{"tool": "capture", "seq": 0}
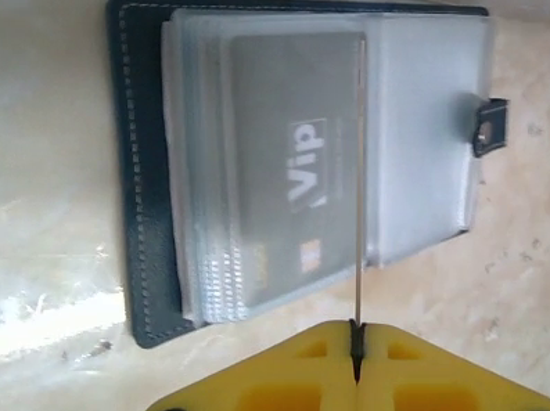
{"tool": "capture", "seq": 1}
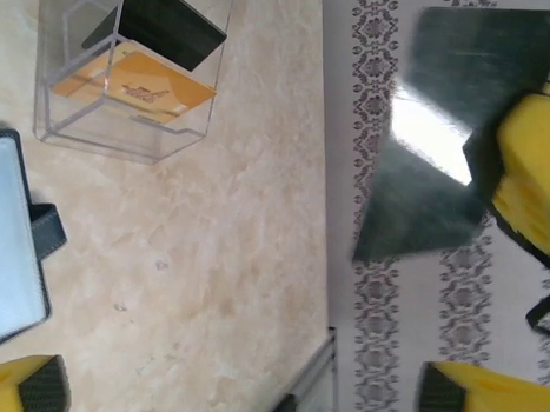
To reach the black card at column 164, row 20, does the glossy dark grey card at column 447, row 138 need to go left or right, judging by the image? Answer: left
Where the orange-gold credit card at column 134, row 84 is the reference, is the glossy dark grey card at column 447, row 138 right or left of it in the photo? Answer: right
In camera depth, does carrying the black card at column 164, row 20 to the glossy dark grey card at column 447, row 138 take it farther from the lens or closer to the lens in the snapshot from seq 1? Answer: closer
